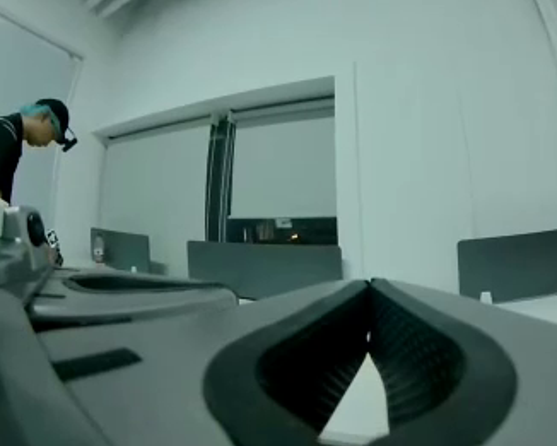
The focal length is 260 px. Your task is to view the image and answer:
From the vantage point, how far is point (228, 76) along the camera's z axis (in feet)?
4.493

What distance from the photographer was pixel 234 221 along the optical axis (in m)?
1.542

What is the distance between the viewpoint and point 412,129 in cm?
91.0

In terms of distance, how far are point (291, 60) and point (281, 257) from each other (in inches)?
37.60

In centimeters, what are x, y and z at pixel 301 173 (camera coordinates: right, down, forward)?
(11.1, -25.0, 133.0)

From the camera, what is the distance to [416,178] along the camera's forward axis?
919mm

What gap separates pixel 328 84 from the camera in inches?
44.03

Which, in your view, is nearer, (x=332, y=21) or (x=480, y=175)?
(x=480, y=175)

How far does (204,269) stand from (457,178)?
1210mm

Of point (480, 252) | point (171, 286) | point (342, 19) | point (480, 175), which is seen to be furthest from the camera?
point (342, 19)

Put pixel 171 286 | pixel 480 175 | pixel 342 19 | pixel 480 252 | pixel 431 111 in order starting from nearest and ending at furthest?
pixel 171 286 → pixel 480 252 → pixel 480 175 → pixel 431 111 → pixel 342 19

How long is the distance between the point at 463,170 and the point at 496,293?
19.38 inches

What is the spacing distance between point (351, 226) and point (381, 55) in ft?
2.625

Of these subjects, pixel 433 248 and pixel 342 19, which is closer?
pixel 433 248

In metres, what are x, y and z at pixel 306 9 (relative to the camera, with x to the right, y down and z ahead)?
(0.072, -1.154, 1.134)

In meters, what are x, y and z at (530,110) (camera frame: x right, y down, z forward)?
(1.010, -0.422, 0.649)

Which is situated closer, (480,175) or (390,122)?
(480,175)

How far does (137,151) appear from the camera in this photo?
77.64 inches

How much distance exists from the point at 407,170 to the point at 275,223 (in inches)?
29.06

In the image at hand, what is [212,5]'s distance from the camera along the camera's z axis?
1.484 metres

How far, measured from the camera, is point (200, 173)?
1.639m

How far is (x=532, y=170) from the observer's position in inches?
26.78

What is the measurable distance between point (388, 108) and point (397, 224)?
1.653 ft
